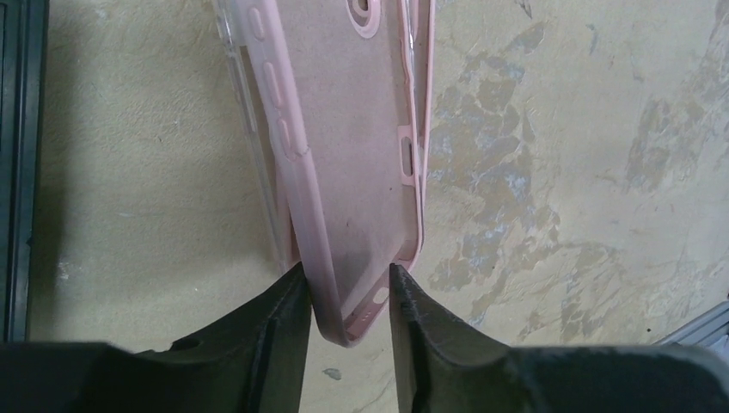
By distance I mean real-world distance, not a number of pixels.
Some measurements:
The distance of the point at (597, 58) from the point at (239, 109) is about 24 cm.
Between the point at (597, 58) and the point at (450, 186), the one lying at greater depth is the point at (597, 58).
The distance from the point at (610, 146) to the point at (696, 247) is 28 cm.
